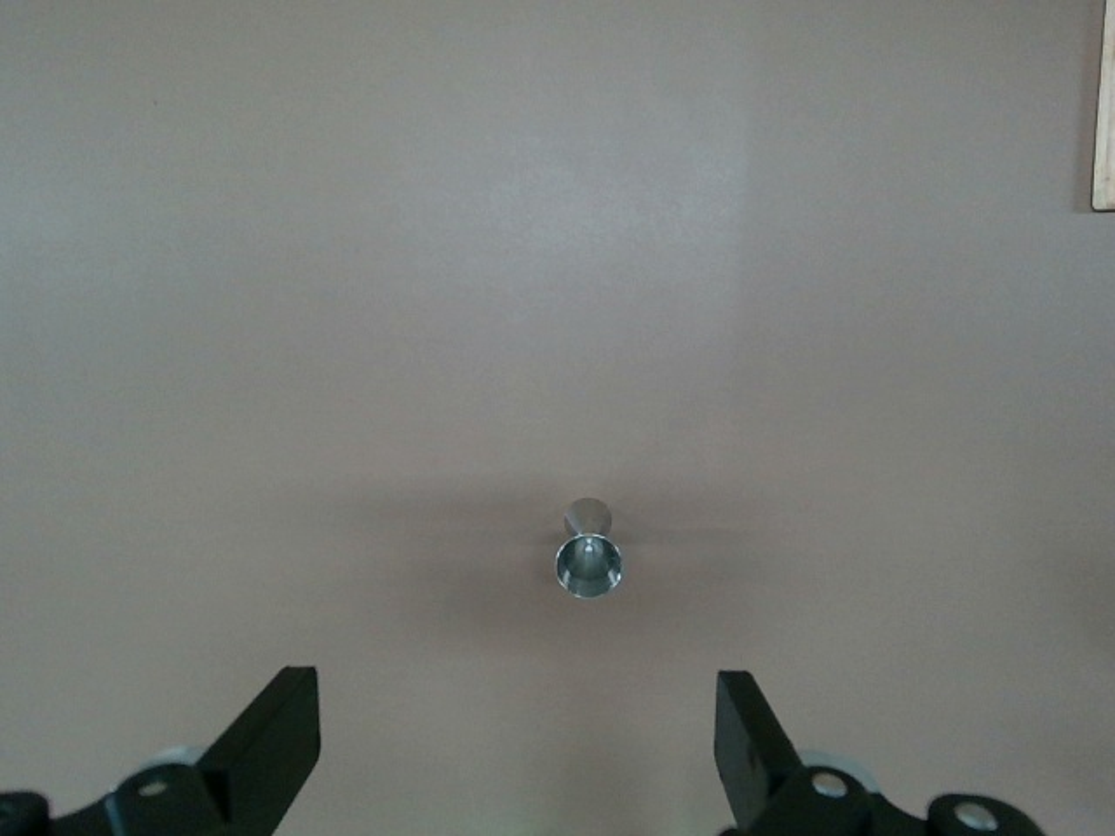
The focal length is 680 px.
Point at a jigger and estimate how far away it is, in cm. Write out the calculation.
Pixel: (589, 561)
Endpoints: (561, 548), (615, 548)
Size in the image = 615 − 561 = 54 px
True size ≈ 4.1 cm
Distance from the camera = focal length × true size ÷ size in the image = 680 × 4.1 ÷ 54 = 51.6 cm
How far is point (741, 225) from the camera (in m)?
0.551
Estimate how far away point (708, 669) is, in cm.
61.1
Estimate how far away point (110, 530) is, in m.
0.593
